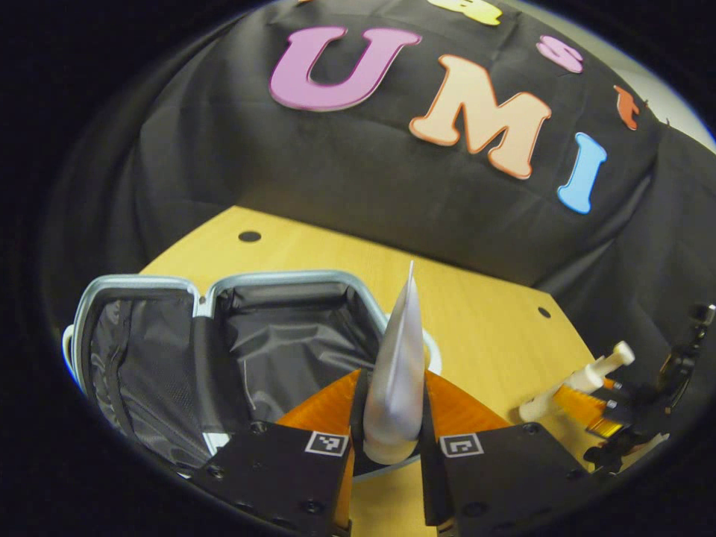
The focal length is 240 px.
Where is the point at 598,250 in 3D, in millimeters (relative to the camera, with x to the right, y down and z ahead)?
(845, -85, 521)

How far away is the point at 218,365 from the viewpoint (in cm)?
19.9

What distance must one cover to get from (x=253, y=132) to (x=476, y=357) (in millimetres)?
747

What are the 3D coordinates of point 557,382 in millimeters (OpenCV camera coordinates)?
(426, 292, 327)

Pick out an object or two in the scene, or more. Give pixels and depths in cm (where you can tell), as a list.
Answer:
- white tube [397,374]
- table [486,320]: 47.6 cm
- bottle [576,380]

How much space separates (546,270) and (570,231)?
0.17 m

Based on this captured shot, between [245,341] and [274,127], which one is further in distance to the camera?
[274,127]

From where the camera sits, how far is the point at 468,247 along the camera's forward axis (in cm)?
58.9

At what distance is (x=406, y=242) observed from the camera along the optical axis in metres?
0.61

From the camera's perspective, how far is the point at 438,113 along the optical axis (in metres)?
0.39

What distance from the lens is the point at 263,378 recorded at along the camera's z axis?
0.804 ft

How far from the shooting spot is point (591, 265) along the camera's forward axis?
552 mm

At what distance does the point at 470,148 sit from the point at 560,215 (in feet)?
1.18

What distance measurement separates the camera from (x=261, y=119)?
42.8 cm

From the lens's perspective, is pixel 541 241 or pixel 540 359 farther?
pixel 541 241

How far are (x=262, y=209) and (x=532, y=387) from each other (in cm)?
80.1

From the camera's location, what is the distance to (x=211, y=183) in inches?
21.86

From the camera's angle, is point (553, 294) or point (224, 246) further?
point (553, 294)
